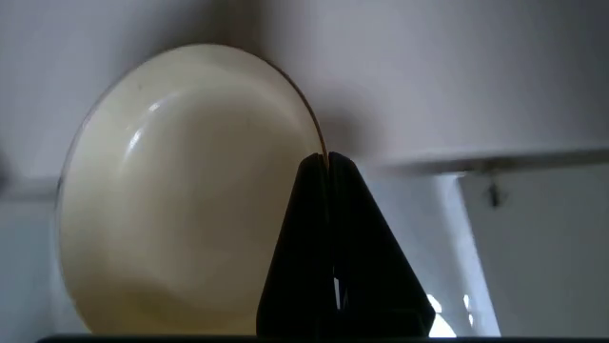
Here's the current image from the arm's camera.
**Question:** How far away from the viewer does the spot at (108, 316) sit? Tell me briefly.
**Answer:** 14.3 centimeters or so.

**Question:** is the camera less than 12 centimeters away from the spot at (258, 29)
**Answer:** no

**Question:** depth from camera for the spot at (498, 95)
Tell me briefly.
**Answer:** It's roughly 17.1 centimeters from the lens.

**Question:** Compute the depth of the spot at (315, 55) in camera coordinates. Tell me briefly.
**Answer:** Looks like 18.5 centimeters.

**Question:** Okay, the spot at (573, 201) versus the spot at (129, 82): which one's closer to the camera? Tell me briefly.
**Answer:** The spot at (129, 82), I think.

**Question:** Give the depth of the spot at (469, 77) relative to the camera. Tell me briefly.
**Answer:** Close to 17.3 centimeters.

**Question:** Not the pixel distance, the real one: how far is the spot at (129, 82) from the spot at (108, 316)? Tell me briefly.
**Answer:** The distance is about 11.4 centimeters.

